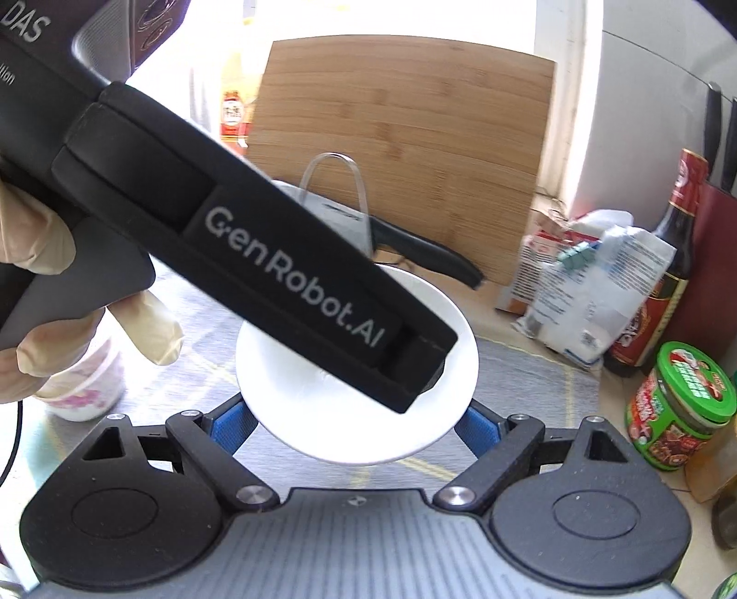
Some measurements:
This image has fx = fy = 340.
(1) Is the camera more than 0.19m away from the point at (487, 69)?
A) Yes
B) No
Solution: A)
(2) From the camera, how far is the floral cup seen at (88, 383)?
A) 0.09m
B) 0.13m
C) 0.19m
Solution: C)
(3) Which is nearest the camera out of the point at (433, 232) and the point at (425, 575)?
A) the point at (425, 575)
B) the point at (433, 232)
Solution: A)
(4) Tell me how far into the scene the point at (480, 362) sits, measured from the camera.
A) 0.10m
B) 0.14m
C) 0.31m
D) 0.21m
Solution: C)
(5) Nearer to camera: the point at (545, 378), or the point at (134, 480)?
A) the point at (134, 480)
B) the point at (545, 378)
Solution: A)
